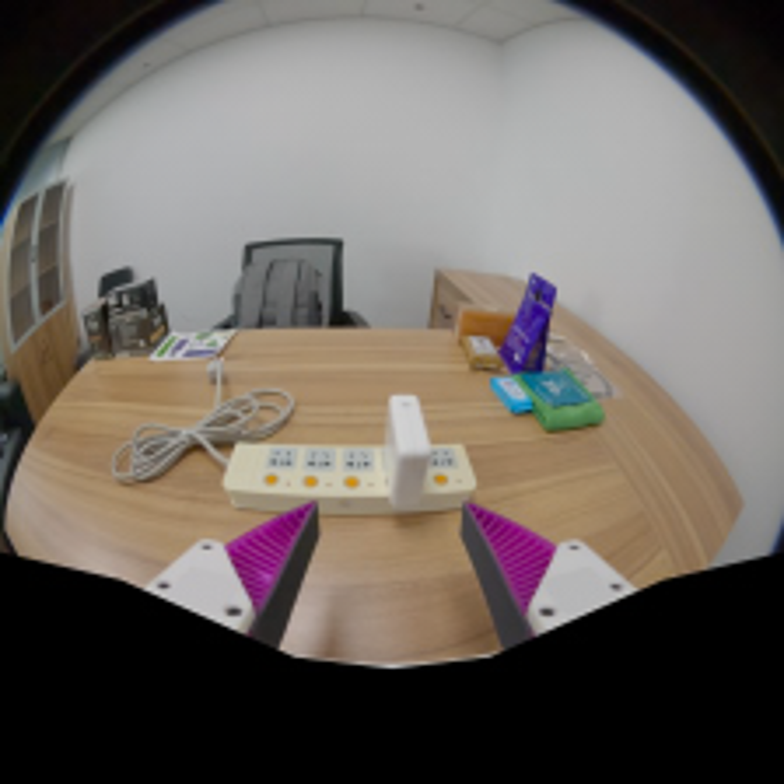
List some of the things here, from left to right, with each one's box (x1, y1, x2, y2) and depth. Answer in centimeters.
1. coiled gray cable: [112, 388, 294, 483], 31.1 cm
2. white power strip: [144, 539, 256, 634], 6.7 cm
3. black office chair: [214, 238, 368, 329], 109.1 cm
4. white power strip: [224, 444, 476, 514], 28.3 cm
5. gray backpack: [234, 259, 329, 329], 96.8 cm
6. white power adapter: [385, 396, 430, 511], 23.1 cm
7. wooden cabinet: [430, 270, 525, 329], 109.2 cm
8. brown snack package: [462, 336, 504, 371], 56.9 cm
9. blue packet: [490, 378, 532, 413], 48.4 cm
10. purple snack bag: [500, 273, 556, 374], 54.1 cm
11. green tissue pack: [514, 368, 606, 430], 46.0 cm
12. blue packet: [522, 371, 592, 410], 48.4 cm
13. white power strip: [525, 539, 637, 634], 6.9 cm

